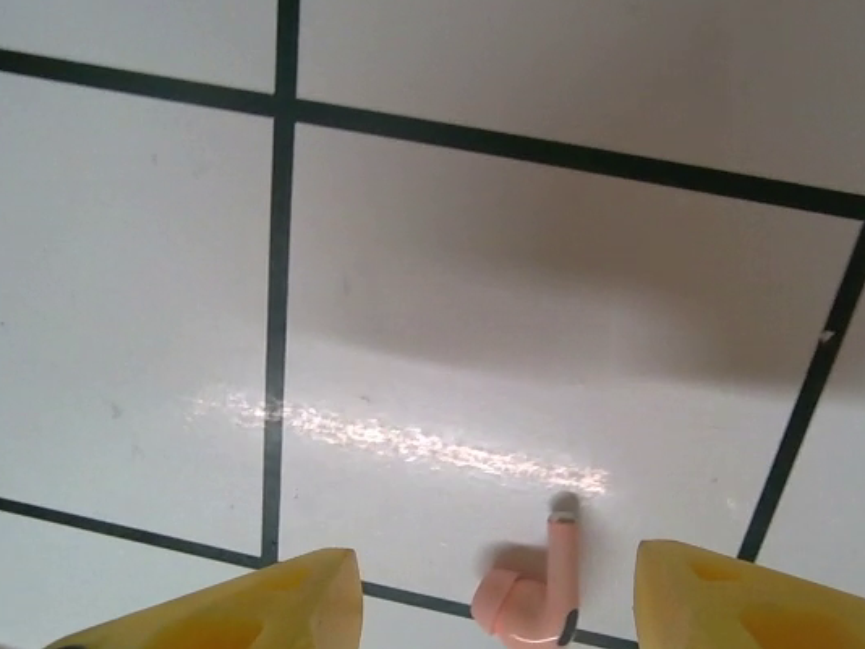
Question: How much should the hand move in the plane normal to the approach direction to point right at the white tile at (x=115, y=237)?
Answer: left 72 mm, up 36 mm

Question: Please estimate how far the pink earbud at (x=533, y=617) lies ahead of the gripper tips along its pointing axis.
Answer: 23 mm

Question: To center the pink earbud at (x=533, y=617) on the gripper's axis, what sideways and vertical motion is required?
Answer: right 9 mm, down 36 mm

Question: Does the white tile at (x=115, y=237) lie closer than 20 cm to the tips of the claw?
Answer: yes

